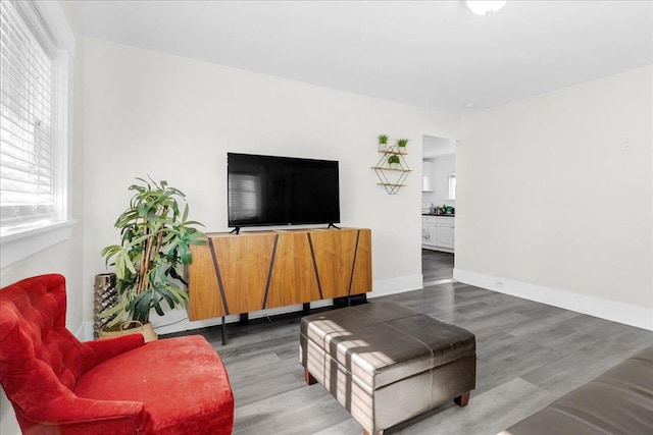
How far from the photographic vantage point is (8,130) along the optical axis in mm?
1362

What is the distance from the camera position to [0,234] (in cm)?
117

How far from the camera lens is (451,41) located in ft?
9.07

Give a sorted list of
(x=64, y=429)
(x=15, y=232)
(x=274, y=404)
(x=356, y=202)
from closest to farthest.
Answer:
(x=64, y=429), (x=15, y=232), (x=274, y=404), (x=356, y=202)

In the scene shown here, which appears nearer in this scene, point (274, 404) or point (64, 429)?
point (64, 429)

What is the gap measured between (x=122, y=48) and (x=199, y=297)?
227 centimetres

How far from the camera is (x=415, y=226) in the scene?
15.0 feet

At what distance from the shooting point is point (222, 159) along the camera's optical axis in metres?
3.21

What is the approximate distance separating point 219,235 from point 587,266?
397 centimetres

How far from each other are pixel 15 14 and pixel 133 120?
1.37 m

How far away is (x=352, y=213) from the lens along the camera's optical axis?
4016mm

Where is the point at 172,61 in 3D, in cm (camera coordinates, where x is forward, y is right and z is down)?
(299, -143, -145)

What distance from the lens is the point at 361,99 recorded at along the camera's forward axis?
407 centimetres

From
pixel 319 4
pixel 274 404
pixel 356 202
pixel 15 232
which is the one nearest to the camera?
pixel 15 232

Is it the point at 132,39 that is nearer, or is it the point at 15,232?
the point at 15,232

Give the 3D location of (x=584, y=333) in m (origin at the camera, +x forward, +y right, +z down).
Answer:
(3.00, 2.41, 1.09)

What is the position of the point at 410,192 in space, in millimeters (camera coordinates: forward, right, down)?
(4531, 1188, -360)

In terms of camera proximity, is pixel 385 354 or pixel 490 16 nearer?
pixel 385 354

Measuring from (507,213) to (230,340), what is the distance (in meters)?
3.86

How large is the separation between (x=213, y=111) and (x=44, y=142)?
150 cm

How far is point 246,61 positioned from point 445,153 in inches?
256

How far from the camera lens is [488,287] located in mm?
4570

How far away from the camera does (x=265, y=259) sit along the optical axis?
2.90m
